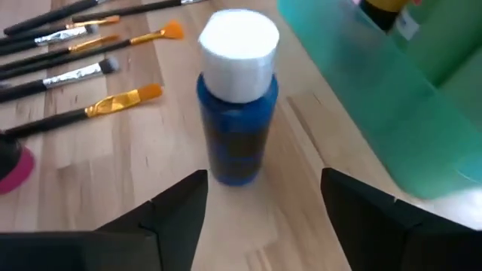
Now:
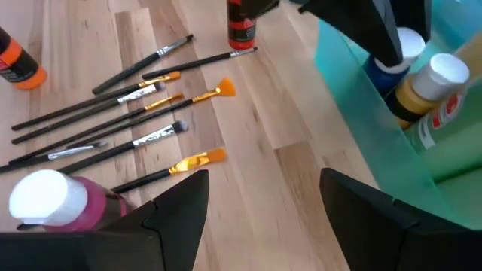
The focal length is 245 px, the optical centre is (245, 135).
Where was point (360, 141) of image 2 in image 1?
[331, 77]
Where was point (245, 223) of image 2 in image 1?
[181, 171]
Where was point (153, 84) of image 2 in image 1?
[83, 26]
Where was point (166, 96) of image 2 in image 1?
[98, 37]
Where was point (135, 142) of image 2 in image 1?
[46, 81]
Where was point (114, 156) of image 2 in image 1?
[17, 99]
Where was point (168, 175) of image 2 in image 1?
[84, 117]
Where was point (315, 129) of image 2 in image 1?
[278, 69]
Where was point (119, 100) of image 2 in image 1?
[36, 40]
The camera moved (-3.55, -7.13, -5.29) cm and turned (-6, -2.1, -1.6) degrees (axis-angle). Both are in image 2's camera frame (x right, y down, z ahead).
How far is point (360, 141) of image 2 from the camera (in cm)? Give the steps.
Same point in image 1: (331, 77)
Lens distortion: small
With the camera's turn undone = (331, 77) rotated by (6, 2.1, 1.6) degrees = (346, 51)
Parallax in y = 51 - 141 = -90 px
Pixels from centre = 51 - 135 = -84 px
Depth = (focal length * move down - pixels from centre * move ahead) / parallax = (245 * (-7.13) - (-84) * (-5.29)) / (-90) = (-1746.85 - 444.36) / (-90) = -2191.21 / (-90) = 24.3 cm
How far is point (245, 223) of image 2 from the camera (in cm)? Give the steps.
Same point in image 1: (181, 171)
Lens distortion: small
With the camera's turn undone = (181, 171) rotated by (6, 2.1, 1.6) degrees = (190, 143)
Parallax in y = 143 - 223 = -80 px
Pixels from centre = 143 - 135 = 8 px
Depth = (focal length * move down - pixels from centre * move ahead) / parallax = (245 * (-7.13) - 8 * (-5.29)) / (-80) = (-1746.85 - (-42.32)) / (-80) = -1704.53 / (-80) = 21.3 cm
